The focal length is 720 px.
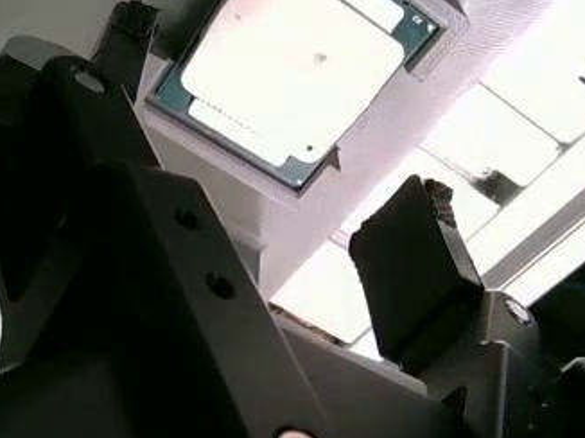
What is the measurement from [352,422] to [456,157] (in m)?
0.141

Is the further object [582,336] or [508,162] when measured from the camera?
[582,336]

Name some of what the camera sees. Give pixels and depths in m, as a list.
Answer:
- cpu (289, 43): 0.171 m

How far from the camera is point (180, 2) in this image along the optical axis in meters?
0.178

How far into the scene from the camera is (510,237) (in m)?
0.230

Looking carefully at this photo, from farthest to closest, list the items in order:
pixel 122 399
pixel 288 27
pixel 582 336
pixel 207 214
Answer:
pixel 582 336 → pixel 288 27 → pixel 207 214 → pixel 122 399

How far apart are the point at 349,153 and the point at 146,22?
0.267ft

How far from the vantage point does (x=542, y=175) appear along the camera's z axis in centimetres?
21.8

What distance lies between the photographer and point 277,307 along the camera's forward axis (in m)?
0.247

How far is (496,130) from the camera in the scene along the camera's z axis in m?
0.211

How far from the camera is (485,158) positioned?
0.216 meters

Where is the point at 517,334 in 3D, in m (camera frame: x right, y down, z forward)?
(0.037, 0.019, 0.120)

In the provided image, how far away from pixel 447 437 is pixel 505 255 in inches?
5.74

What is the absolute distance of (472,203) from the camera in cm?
22.3

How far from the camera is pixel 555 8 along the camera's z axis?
191 millimetres

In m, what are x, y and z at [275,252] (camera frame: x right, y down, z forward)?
(-0.006, 0.011, 0.231)

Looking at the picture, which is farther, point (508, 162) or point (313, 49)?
point (508, 162)

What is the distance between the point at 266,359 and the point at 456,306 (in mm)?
58
